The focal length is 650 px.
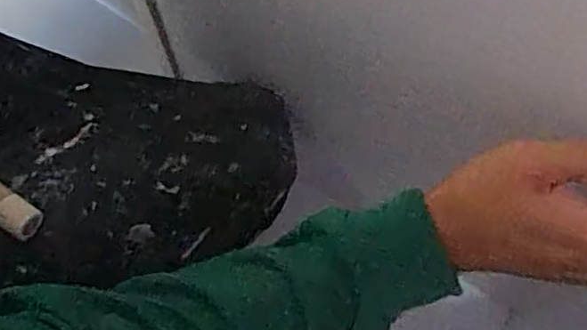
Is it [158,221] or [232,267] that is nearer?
[232,267]

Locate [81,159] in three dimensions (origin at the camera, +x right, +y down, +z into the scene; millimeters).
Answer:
(-173, -5, 534)

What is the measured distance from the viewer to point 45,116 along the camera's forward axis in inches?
21.63

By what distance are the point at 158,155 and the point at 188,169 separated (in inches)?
1.11

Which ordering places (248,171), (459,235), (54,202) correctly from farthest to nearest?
1. (248,171)
2. (54,202)
3. (459,235)

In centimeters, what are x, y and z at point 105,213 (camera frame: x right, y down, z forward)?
(-15.1, 3.8, 53.0)

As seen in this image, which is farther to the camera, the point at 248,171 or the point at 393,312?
the point at 248,171

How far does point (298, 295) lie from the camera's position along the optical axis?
398 mm

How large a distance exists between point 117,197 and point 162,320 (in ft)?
0.54

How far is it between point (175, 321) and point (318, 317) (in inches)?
3.34

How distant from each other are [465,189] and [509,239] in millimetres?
35

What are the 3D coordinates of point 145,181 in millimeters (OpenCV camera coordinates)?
(-122, 13, 542)

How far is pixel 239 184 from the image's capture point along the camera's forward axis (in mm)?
576

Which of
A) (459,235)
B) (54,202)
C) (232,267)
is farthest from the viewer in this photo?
(54,202)

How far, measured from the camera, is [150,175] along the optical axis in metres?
0.54

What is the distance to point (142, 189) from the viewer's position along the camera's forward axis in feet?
1.77

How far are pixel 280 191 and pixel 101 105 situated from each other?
0.18 meters

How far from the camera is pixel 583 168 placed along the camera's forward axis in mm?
344

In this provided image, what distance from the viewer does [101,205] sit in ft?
1.74

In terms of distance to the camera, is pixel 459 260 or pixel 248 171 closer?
pixel 459 260

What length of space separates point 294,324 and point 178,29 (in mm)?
317

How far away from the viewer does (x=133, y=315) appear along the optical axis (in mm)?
399

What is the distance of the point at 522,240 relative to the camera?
0.35 metres
